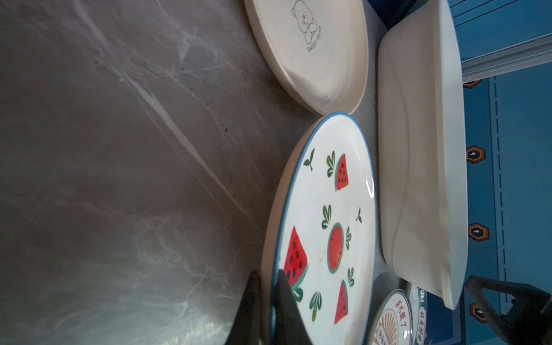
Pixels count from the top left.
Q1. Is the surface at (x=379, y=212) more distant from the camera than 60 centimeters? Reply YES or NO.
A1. NO

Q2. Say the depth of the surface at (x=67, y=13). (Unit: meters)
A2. Estimated at 0.088 meters.

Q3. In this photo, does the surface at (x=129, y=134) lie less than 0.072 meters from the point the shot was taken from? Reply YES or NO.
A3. NO

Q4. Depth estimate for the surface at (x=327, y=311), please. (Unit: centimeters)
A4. Maybe 16.8 centimeters.

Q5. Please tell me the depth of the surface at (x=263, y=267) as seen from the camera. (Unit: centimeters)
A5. Somewhere near 8.6 centimeters.

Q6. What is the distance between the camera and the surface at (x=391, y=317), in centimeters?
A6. Close to 35.6 centimeters.

